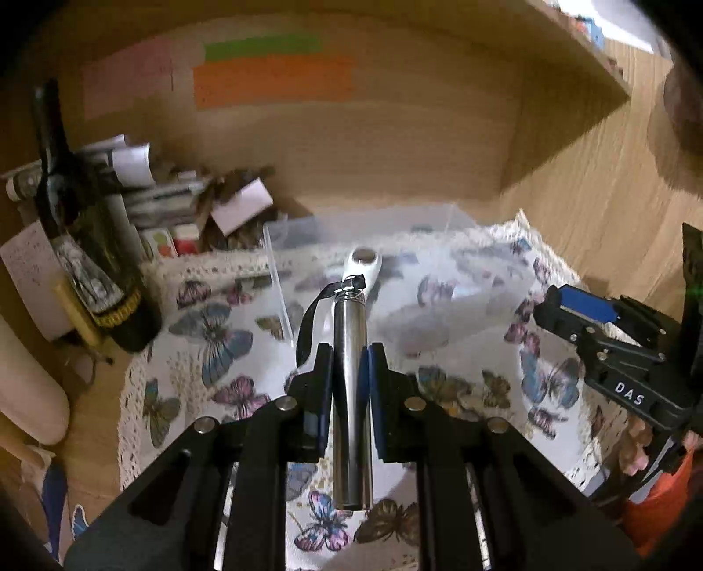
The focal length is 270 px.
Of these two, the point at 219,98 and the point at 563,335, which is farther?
the point at 219,98

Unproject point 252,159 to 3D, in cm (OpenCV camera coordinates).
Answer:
(-13.3, -16.6, 31.8)

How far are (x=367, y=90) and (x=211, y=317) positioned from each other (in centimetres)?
34.2

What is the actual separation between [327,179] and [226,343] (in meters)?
0.26

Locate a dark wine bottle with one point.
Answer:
[88, 246]

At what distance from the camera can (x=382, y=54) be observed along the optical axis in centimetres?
26.0

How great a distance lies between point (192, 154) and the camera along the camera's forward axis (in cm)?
28.2

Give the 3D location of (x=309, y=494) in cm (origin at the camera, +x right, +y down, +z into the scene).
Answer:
(-3.0, 15.4, 15.1)

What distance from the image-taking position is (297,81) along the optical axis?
264 mm

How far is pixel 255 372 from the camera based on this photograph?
22.2cm

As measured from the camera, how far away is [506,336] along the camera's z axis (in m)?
0.28

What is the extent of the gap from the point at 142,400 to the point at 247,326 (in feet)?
0.45

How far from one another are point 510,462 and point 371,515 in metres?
0.16

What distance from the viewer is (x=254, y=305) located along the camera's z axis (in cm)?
28.0

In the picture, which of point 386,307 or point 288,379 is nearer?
point 288,379

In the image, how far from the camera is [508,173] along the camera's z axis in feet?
1.40

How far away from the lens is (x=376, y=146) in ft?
1.17

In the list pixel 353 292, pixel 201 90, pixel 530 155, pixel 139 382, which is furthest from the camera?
pixel 530 155

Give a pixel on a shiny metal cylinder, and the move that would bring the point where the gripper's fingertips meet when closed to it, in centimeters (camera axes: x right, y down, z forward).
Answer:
(351, 395), offset (0.0, 0.8, -3.3)
